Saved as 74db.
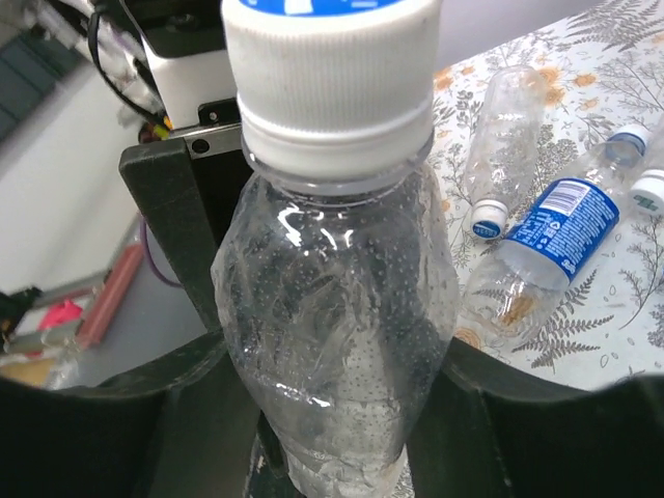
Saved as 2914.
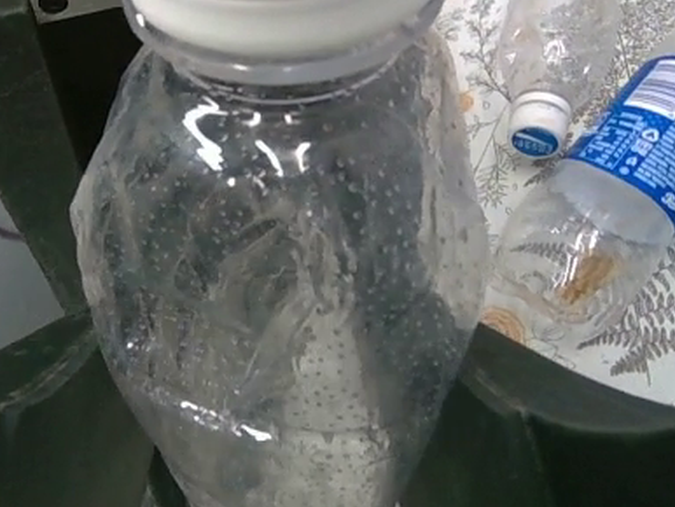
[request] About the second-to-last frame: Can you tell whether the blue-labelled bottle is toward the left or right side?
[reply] right
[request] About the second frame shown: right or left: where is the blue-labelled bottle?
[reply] right
